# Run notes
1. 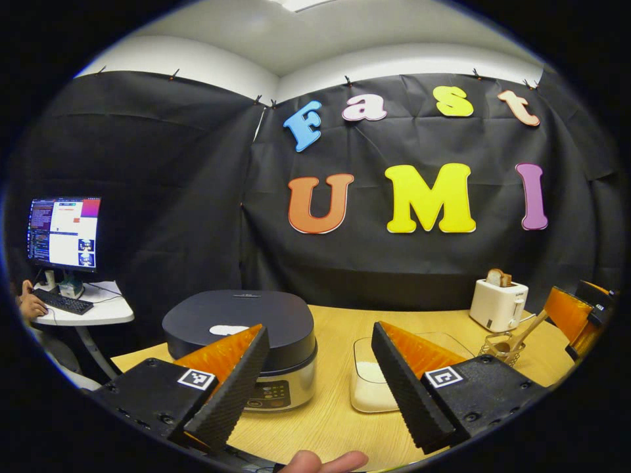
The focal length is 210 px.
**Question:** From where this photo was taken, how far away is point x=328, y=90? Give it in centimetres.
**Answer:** 87.6

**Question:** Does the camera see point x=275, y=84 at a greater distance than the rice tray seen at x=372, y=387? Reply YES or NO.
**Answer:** YES.

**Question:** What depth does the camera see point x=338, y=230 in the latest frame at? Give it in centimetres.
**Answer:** 81.7

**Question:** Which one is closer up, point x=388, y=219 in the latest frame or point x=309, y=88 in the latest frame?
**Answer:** point x=388, y=219 in the latest frame

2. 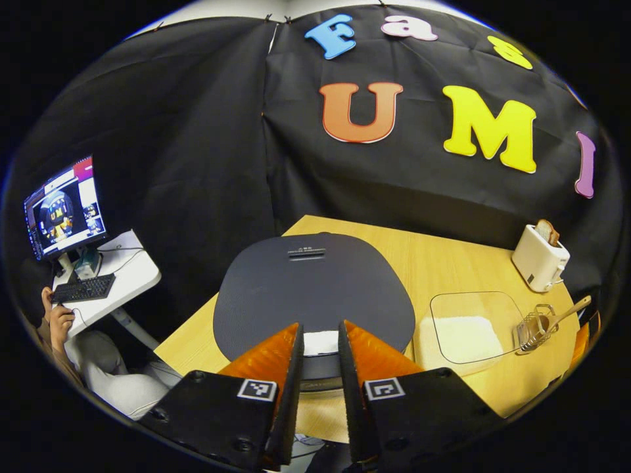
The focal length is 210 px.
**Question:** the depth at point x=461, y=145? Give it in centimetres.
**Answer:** 45.8

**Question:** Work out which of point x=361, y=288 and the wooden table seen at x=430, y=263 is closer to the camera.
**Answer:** point x=361, y=288

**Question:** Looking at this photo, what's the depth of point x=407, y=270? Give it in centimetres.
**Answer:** 50.9

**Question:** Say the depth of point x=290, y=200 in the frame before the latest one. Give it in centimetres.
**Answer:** 94.1

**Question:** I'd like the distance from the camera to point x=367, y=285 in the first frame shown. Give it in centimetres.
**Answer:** 74.9

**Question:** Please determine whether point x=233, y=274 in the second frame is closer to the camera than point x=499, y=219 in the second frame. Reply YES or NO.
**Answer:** YES.

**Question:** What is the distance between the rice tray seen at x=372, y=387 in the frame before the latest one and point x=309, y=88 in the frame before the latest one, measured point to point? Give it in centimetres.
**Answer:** 189.0

